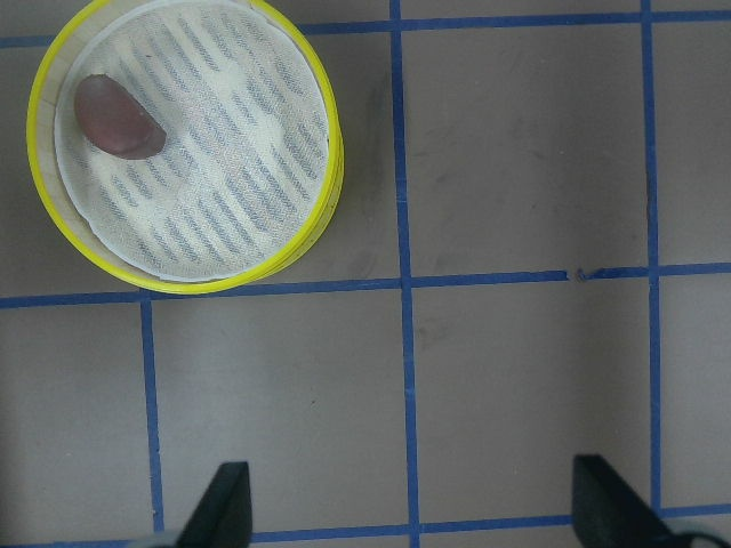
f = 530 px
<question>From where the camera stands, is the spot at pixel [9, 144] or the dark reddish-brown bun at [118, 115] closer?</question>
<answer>dark reddish-brown bun at [118, 115]</answer>
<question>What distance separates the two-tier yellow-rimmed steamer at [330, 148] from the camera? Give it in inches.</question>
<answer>14.6</answer>
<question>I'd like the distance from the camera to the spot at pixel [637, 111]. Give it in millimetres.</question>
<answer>496</answer>
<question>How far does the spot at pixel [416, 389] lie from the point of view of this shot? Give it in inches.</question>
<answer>19.9</answer>
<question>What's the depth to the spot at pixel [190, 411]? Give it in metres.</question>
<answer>0.500</answer>
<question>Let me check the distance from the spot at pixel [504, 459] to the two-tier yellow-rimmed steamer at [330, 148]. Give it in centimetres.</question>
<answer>34.1</answer>
